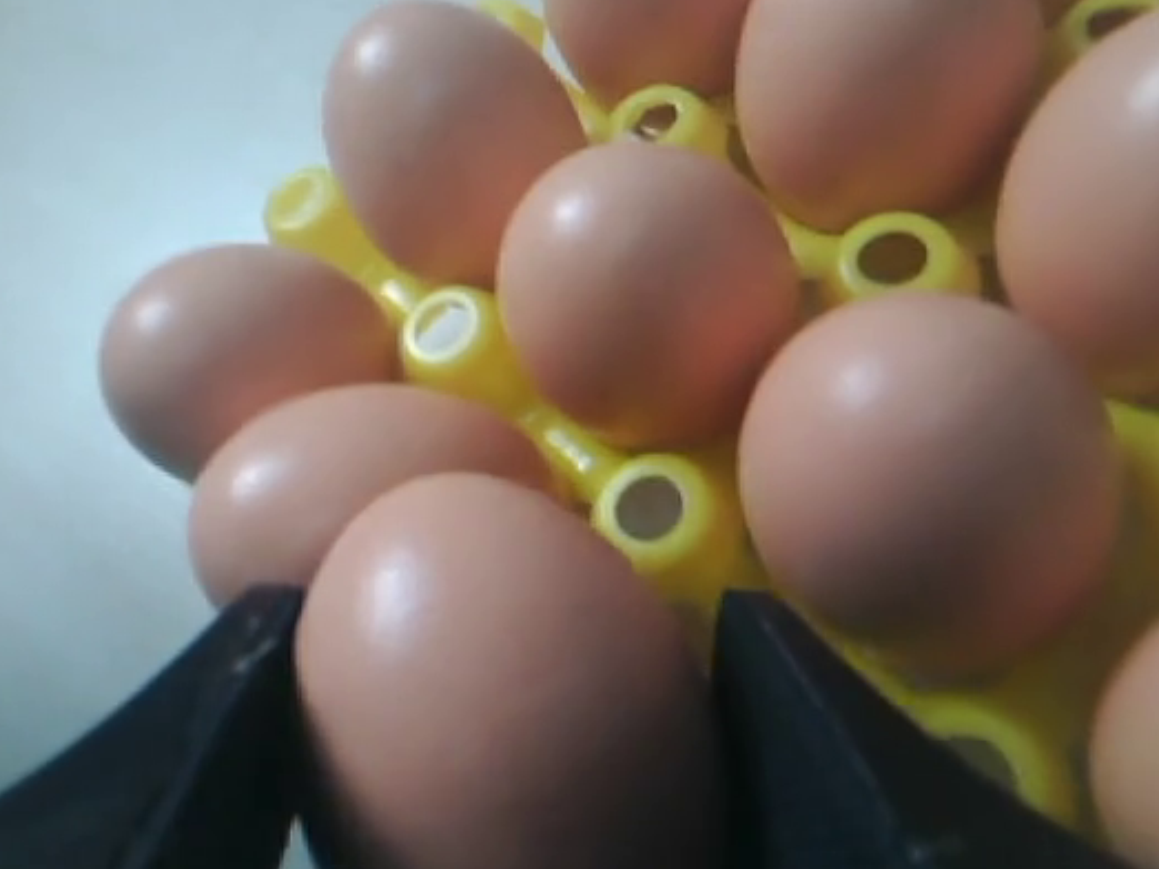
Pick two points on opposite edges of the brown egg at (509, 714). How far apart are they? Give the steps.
Real span ≈ 3.7 cm
Opposite edges: (312, 733), (705, 697)
Apparent span = sqrt((705 - 312)^2 + (733 - 697)^2) = 395 px
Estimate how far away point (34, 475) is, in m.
0.256
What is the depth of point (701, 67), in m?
0.186
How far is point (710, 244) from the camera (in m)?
0.142
